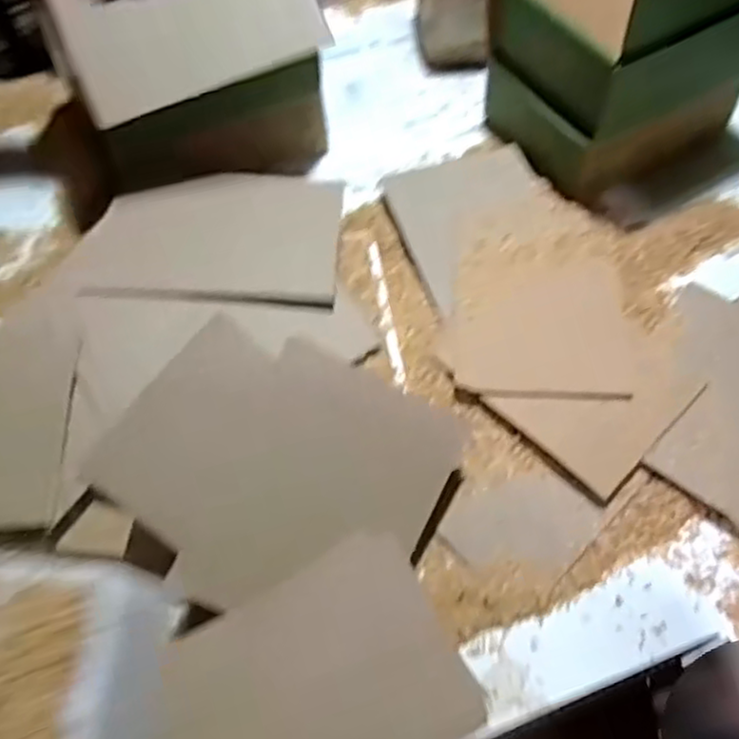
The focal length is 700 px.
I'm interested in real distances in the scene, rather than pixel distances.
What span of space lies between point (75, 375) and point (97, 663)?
367 millimetres

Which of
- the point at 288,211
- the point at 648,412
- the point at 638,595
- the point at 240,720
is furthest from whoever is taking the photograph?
the point at 288,211

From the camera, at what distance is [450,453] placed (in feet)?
2.147

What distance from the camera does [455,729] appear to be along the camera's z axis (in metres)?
0.564

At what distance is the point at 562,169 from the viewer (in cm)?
82.1

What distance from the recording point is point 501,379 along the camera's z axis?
71.0cm

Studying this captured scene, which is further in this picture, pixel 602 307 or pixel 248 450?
pixel 602 307

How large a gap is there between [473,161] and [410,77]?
181 millimetres

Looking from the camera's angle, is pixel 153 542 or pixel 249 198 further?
pixel 249 198

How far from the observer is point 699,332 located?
28.52 inches

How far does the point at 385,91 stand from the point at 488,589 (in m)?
0.669

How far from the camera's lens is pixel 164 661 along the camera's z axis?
0.563 meters

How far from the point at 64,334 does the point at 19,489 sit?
15.2cm

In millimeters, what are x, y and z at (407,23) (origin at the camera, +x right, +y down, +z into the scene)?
(58, -472, 1022)

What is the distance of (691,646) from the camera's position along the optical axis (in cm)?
58.8

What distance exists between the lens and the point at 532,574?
0.629 m

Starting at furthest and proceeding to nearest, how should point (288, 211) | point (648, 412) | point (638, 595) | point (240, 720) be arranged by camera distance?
1. point (288, 211)
2. point (648, 412)
3. point (638, 595)
4. point (240, 720)

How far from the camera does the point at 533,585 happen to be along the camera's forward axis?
624 millimetres

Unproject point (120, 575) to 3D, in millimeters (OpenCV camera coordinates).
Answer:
(-123, 104, 353)

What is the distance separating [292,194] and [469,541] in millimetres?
423

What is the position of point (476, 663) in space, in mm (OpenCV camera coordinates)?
(95, 261, 594)

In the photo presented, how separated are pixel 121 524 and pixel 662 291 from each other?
60.9 centimetres

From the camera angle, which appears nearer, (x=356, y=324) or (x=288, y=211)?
(x=356, y=324)
